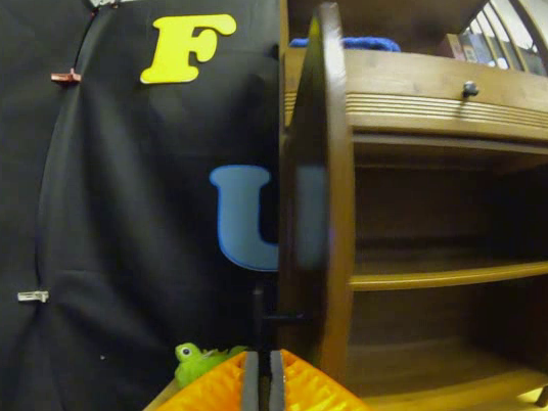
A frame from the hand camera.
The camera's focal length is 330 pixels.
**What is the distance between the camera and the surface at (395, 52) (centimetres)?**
44.8 cm

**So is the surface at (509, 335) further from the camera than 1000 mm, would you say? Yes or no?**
No

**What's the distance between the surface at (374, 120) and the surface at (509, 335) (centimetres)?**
68.0 cm

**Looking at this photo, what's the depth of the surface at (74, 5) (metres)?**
0.756 m

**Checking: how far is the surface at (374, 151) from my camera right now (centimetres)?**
51.5 cm

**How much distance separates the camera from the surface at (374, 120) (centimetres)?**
42.9 cm

